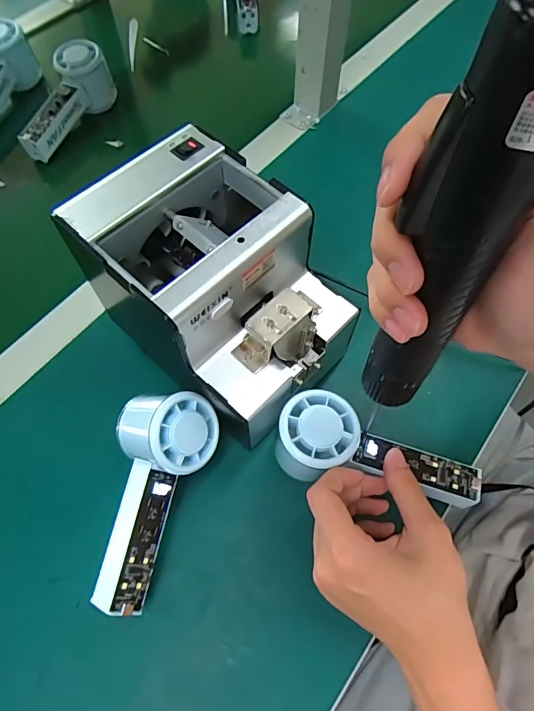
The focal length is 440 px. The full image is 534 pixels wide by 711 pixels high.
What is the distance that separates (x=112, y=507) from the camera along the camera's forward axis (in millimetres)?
363

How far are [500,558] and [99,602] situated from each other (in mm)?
353

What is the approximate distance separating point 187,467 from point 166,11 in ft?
4.784

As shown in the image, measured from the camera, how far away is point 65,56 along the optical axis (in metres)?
0.526

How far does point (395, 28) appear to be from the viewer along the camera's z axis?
648mm

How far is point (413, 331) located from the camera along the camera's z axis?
19.4 cm

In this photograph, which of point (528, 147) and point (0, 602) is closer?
point (528, 147)

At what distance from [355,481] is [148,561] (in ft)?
0.502

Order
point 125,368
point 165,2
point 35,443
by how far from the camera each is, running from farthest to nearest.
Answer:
point 165,2 > point 125,368 > point 35,443

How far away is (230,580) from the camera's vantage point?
32.8 centimetres

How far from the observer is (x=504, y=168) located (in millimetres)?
141

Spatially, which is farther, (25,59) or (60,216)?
(25,59)

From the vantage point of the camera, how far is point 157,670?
0.990ft

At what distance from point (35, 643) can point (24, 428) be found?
0.533 ft

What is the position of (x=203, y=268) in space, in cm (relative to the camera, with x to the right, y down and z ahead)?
(-3.9, -5.4, 27.3)

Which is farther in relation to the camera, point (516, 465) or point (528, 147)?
point (516, 465)

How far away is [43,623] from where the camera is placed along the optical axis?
31.4cm

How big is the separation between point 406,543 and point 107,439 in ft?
0.843

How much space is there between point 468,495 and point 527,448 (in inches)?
11.93

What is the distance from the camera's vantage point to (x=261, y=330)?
30.2 centimetres

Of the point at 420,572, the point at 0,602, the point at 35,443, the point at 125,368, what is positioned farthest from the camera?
the point at 125,368

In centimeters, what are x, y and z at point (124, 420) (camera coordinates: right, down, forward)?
(-11.4, 5.2, 35.5)

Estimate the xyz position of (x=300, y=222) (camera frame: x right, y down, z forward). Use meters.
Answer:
(0.023, -0.089, 0.297)
